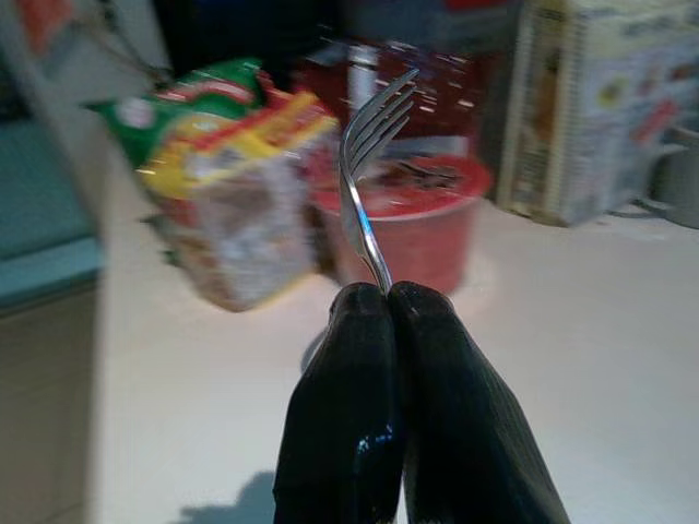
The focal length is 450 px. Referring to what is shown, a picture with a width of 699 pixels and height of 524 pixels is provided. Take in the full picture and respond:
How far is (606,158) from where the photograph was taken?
0.376 meters

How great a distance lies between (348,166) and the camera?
0.118 meters

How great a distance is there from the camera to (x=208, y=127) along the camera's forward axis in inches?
13.90

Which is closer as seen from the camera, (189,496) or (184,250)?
(189,496)

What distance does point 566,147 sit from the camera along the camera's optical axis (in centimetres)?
36.6

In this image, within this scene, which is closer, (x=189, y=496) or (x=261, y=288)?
(x=189, y=496)

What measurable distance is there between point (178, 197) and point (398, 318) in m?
0.266

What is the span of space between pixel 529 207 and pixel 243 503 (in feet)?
1.137

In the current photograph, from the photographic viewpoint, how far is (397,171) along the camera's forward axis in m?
0.353

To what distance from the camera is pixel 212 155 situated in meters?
0.319

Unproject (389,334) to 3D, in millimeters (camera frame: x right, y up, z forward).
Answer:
(6, -12, 75)

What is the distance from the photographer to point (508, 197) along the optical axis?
44.1 cm

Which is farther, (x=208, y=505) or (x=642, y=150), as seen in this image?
(x=642, y=150)

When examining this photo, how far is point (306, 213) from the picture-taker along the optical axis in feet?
1.175

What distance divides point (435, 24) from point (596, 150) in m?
0.189

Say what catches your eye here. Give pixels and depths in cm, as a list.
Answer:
- red noodle cup [422,224]: 29.0 cm
- silver fork [350,151]: 12.1 cm

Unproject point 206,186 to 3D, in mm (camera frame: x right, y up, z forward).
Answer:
(-99, 51, 301)

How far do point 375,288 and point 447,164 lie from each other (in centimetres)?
28.1
